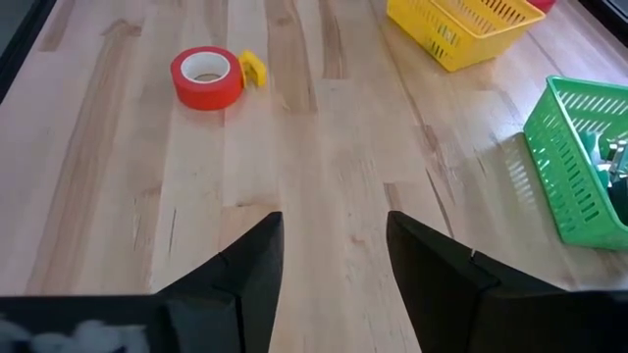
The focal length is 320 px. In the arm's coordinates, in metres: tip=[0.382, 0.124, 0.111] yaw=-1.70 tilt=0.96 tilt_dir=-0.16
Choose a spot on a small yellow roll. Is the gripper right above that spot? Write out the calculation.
Small yellow roll: at (253, 68)
Where the gripper would land: (318, 309)
Gap right in the picture: about -0.063 m
Gap up in the picture: about 0.211 m
Picture right, in the arm's axes = (cos(yaw), sin(yaw)) = (cos(-1.70), sin(-1.70)) = (-0.129, -0.992)
Picture up, in the arm's axes = (-sin(yaw), cos(yaw)) = (0.992, -0.129)
Move = gap right * picture right + gap up * picture up = -0.063 * (-0.129, -0.992) + 0.211 * (0.992, -0.129) = (0.217, 0.035) m
New position = tip + move = (0.382, 0.124) + (0.217, 0.035) = (0.599, 0.159) m
Length of the move = sqrt(0.217^2 + 0.035^2) = 0.220 m
Lined up (within 0.02 m)? 0.220 >= 0.02, so no
